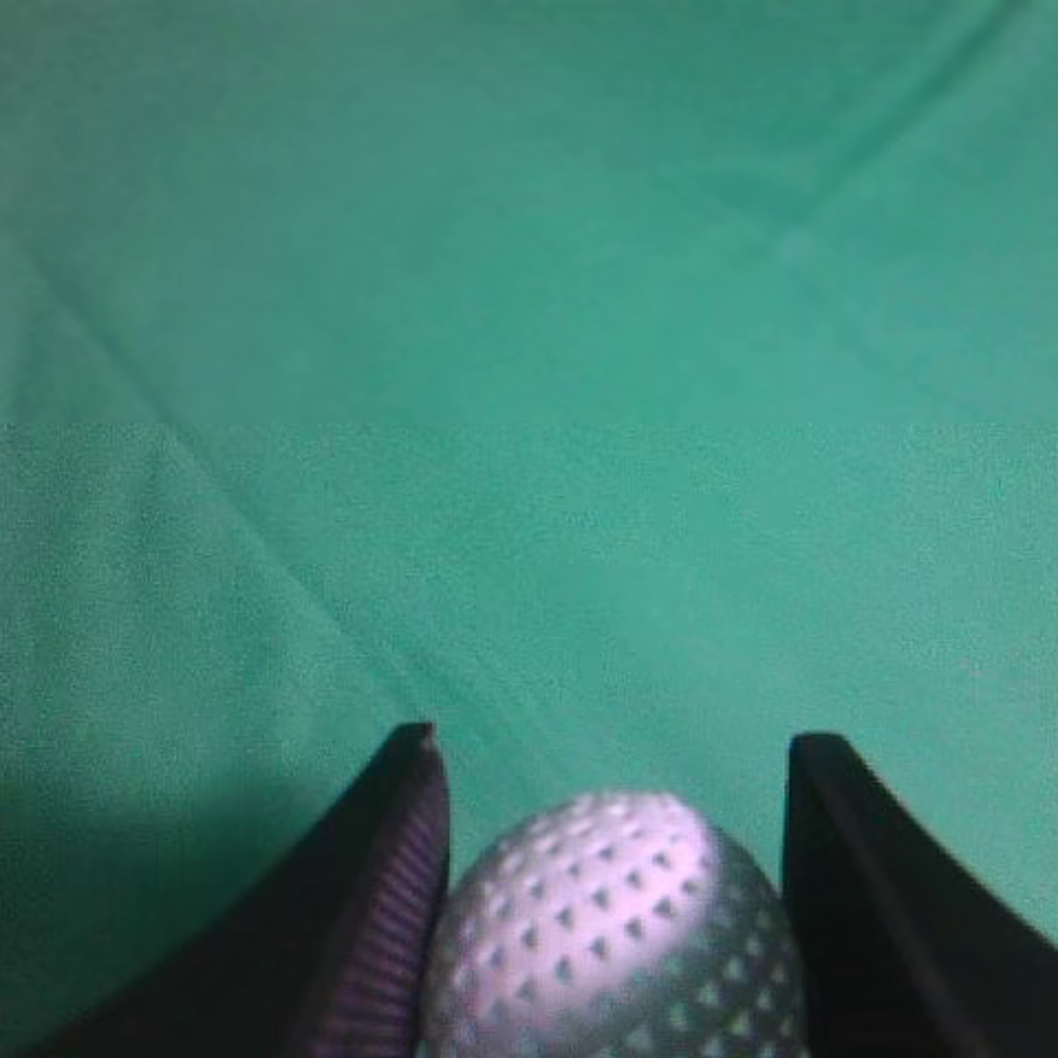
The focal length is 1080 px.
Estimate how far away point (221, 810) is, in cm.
27.5
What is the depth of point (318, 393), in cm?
34.1
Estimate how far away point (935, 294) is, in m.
0.320
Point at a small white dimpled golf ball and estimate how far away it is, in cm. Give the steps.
Pixel: (618, 929)
Edges: (439, 924), (785, 924)
Size in the image = 785 − 439 = 346 px
Actual size ≈ 3.3 cm
Distance = focal length × actual size / size in the image = 1080 × 3.3 / 346 = 10.3 cm
